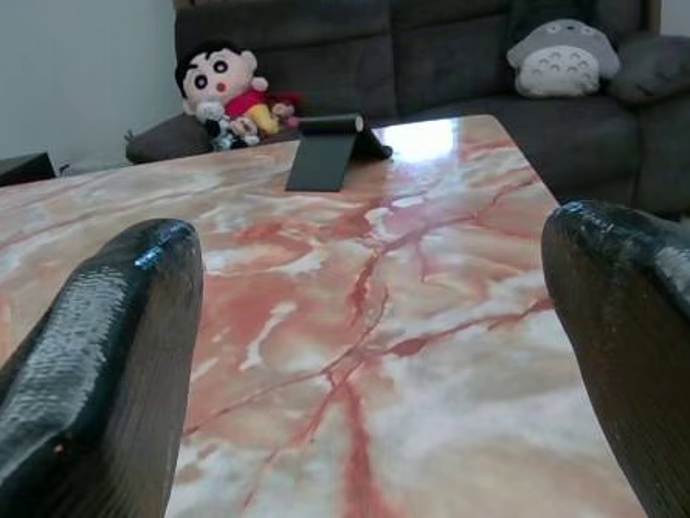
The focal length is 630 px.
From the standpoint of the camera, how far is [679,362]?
0.218ft

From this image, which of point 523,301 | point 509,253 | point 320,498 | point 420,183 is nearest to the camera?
point 320,498

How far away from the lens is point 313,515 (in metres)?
0.246

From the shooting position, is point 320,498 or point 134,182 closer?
point 320,498

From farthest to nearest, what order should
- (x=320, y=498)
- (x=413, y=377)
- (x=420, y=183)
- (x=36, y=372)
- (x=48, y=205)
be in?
(x=48, y=205) → (x=420, y=183) → (x=413, y=377) → (x=320, y=498) → (x=36, y=372)

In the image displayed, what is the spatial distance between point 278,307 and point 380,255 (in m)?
0.095

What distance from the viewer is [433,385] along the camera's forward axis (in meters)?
0.314

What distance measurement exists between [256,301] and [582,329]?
1.161ft

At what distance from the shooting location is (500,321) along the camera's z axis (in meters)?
0.360

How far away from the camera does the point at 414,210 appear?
1.788ft

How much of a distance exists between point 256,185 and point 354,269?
282 millimetres

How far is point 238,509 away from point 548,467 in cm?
12.8

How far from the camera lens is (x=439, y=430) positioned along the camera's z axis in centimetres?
28.3

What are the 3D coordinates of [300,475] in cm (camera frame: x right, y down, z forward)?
(-2.0, 9.4, 26.9)

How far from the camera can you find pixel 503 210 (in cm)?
51.2

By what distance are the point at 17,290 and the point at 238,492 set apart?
1.169 ft

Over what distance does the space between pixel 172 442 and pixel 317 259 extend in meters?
0.402

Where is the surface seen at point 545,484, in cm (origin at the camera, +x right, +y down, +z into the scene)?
(7.8, 8.8, 24.6)

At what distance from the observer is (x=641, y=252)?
0.074 meters

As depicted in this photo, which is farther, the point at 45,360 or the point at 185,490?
the point at 185,490

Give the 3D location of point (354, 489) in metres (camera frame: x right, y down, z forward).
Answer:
(0.003, 0.095, 0.257)

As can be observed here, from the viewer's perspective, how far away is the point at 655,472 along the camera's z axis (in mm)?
74
